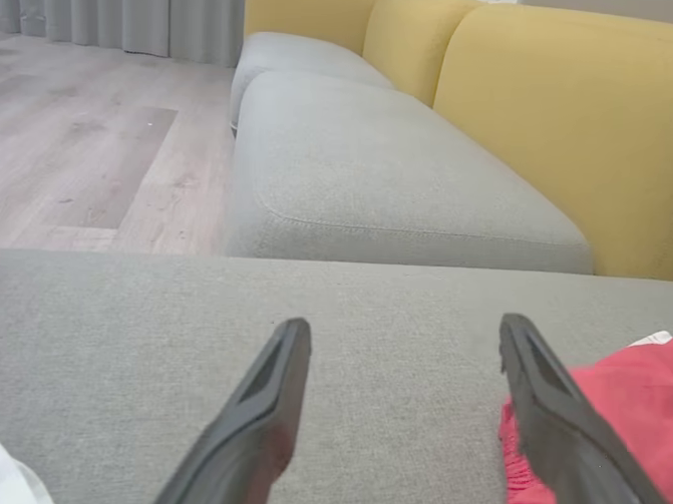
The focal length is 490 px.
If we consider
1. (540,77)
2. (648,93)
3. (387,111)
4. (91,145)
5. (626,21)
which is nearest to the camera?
(648,93)

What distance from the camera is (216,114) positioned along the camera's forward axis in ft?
8.03

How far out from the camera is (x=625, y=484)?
0.188 ft

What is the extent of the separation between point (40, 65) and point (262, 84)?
191.8 centimetres

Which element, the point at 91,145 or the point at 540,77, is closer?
the point at 540,77

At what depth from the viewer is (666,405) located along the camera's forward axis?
28.2 cm

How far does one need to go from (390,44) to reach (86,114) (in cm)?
128.6

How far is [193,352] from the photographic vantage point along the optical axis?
320 millimetres

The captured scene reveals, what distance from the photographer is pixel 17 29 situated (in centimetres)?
340.7

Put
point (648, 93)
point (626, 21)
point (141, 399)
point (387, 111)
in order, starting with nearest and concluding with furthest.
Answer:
1. point (141, 399)
2. point (648, 93)
3. point (626, 21)
4. point (387, 111)

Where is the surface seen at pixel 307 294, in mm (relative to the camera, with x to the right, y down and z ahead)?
(-23, 35, 408)

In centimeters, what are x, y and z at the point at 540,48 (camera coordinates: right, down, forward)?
(46.0, -46.3, 108.9)

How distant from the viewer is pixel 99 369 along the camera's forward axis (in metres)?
0.30

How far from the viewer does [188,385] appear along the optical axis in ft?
0.96

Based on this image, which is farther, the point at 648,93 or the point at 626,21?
the point at 626,21

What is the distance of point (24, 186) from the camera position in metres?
1.41

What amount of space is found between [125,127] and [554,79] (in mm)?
1617

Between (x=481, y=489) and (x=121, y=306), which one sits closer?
(x=481, y=489)

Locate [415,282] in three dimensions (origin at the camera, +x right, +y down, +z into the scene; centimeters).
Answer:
(7.5, 2.8, 45.9)

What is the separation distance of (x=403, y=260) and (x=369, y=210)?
84mm

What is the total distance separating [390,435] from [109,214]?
123.6 cm

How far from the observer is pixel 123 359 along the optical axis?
308 mm

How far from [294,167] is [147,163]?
42.98 inches
